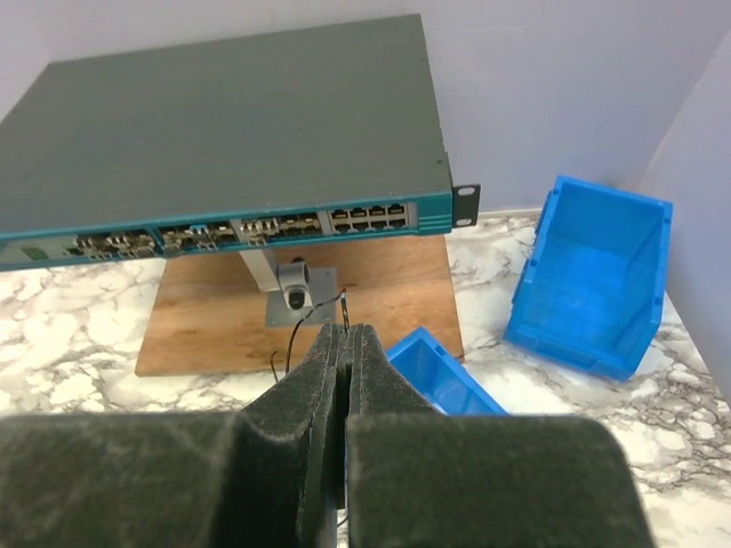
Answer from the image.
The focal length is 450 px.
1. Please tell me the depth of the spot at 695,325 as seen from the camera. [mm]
The spot at 695,325 sits about 613 millimetres away.
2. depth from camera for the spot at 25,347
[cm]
63.7 centimetres from the camera.
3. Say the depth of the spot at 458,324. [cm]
About 61.3 centimetres.
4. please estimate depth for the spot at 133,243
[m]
The spot at 133,243 sits about 0.354 metres away.
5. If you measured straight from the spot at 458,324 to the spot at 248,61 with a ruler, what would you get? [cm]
41.1 centimetres
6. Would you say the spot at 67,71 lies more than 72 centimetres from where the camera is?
no
